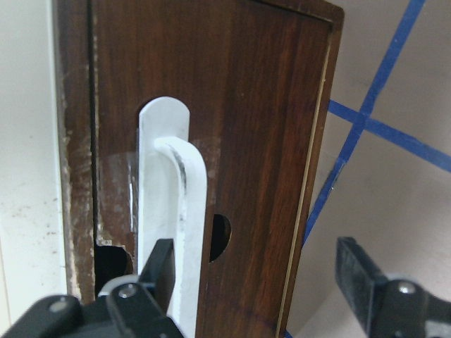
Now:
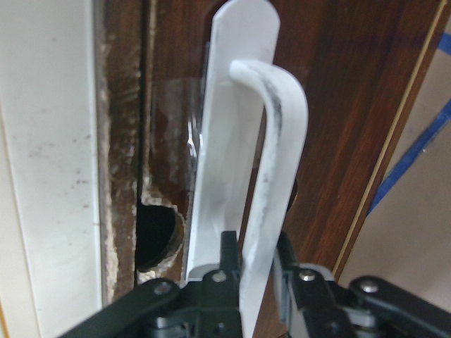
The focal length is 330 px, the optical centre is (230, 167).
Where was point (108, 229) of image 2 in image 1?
[72, 269]
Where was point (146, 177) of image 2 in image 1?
[99, 224]
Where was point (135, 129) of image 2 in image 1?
[89, 191]
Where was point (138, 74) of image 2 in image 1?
[90, 154]
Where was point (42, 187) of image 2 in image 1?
[21, 239]
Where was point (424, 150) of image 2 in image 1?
[332, 188]
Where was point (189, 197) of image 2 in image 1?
[134, 238]
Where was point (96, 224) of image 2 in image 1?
[63, 266]
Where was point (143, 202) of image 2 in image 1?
[97, 243]
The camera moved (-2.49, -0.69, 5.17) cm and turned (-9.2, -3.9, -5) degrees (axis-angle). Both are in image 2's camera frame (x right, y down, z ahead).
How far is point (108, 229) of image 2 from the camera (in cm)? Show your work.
In image 1: (72, 269)
Lens distortion: small
Without the rotation = (72, 269) rotated by (9.2, 3.9, 5) degrees = (98, 199)
Shift in y = 199 - 229 = -30 px
Pixels from centre = 199 - 167 = 32 px
Depth = (focal length * move down - pixels from centre * move ahead) / shift = (330 * (-0.69) - 32 * 5.17) / (-30) = (-227.7 - 165.44) / (-30) = -393.14 / (-30) = 13.1 cm
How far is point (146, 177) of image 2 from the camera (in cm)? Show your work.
In image 1: (99, 224)
Lens distortion: small
Without the rotation = (99, 224) rotated by (9.2, 3.9, 5) degrees = (124, 160)
Shift in x = 124 - 146 = -22 px
Pixels from centre = 124 - 230 = -106 px
Depth = (focal length * move right - pixels from centre * move ahead) / shift = (330 * (-2.49) - (-106) * 5.17) / (-22) = (-821.7 - (-548.02)) / (-22) = -273.68 / (-22) = 12.4 cm
